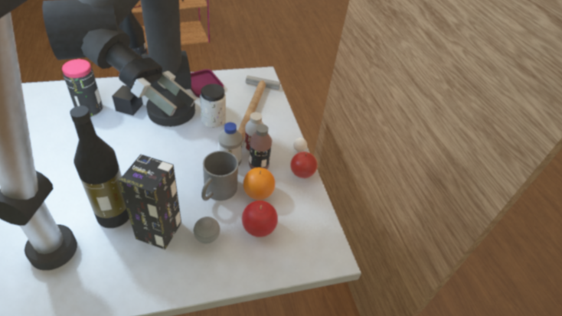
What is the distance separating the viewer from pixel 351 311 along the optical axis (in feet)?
4.856

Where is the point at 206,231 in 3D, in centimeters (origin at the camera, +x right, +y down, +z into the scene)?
(-15.5, 15.2, 80.6)

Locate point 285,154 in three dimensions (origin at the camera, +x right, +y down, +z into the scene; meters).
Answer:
(0.012, -0.009, 1.053)

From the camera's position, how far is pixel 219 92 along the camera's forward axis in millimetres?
1036

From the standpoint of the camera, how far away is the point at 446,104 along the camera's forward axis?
2.844 feet

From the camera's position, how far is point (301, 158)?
3.163ft

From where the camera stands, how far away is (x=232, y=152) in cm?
95.5

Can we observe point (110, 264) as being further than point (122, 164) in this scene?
No

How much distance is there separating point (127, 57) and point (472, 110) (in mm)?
671

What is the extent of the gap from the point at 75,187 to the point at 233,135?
1.292 feet

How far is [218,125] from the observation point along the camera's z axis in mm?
1090

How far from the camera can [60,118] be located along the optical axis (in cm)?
106.2

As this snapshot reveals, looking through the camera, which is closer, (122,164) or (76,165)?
(76,165)

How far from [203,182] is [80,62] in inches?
18.18

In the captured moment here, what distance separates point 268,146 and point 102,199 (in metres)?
0.385

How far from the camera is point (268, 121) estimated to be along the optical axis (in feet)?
3.743
